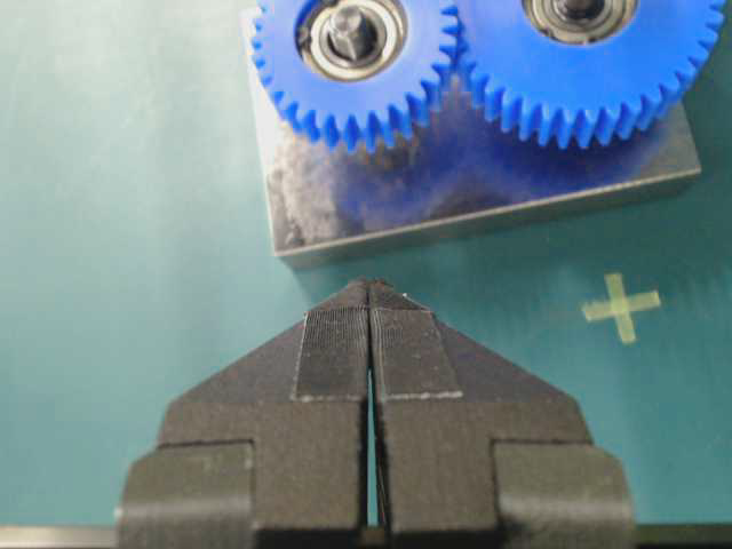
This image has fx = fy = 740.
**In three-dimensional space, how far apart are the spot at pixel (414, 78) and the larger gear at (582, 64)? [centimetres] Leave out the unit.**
5.0

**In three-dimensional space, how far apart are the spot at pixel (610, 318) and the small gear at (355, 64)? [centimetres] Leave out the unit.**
12.5

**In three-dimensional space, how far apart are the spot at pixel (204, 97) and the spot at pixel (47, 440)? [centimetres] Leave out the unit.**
14.8

